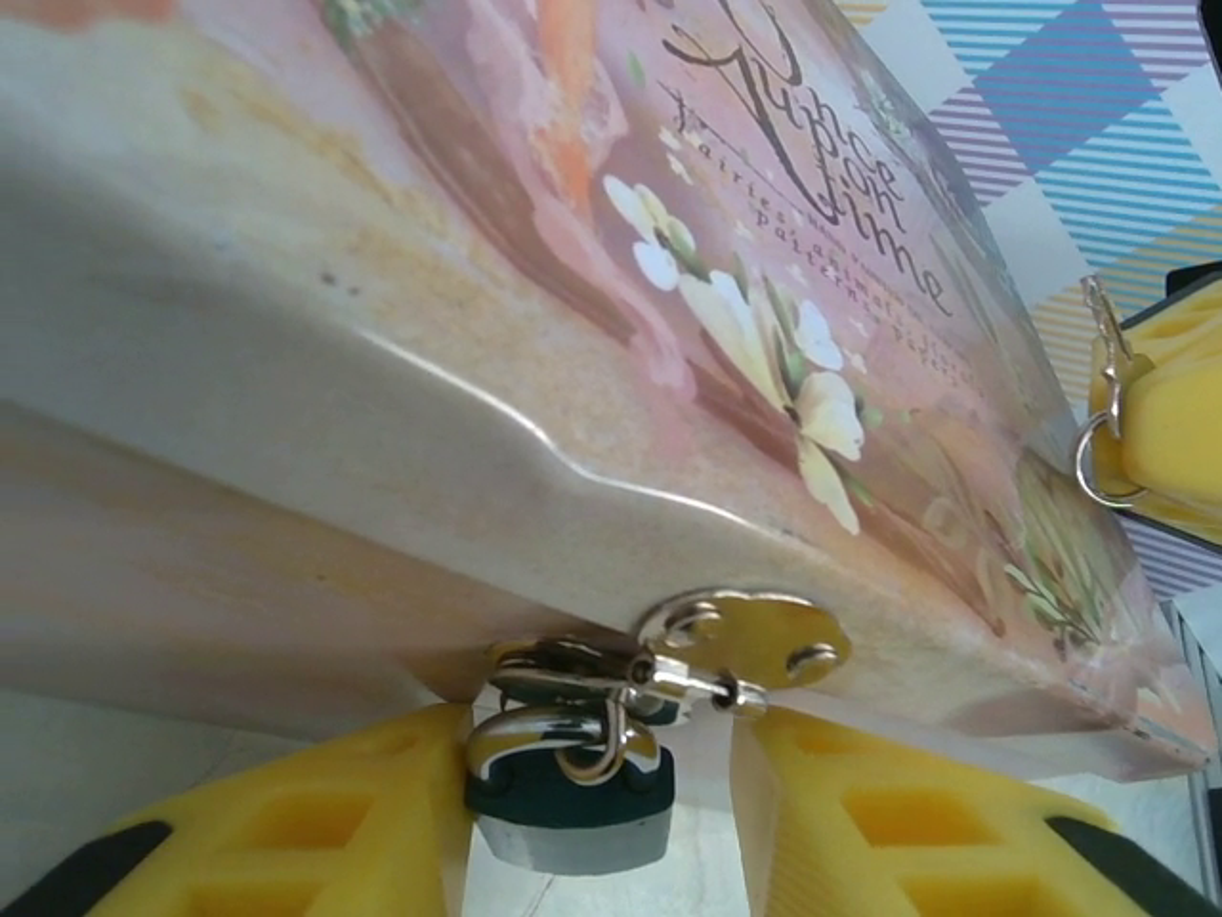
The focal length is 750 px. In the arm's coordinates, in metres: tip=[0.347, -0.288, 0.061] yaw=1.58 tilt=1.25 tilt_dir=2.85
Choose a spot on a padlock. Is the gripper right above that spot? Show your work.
Padlock: pixel (569, 788)
Where the gripper would land: (606, 744)
Gap right in the image ≈ -0.007 m
Gap up in the image ≈ -0.006 m
Image right, in the arm's axes = (cos(yaw), sin(yaw)) = (cos(1.58), sin(1.58)) = (-0.009, 1.000)
Image up, in the arm's axes = (-sin(yaw), cos(yaw)) = (-1.000, -0.009)
Move = gap right × image right + gap up × image up = -0.007 × (-0.009, 1.000) + (-0.006) × (-1.000, -0.009) = (0.006, -0.007) m
New position = tip + move = (0.347, -0.288) + (0.006, -0.007) = (0.353, -0.295) m
Distance to move = √(0.006² + (-0.007)²) = 0.009 m
Lined up (within 0.02 m)? 0.009 < 0.02, so yes
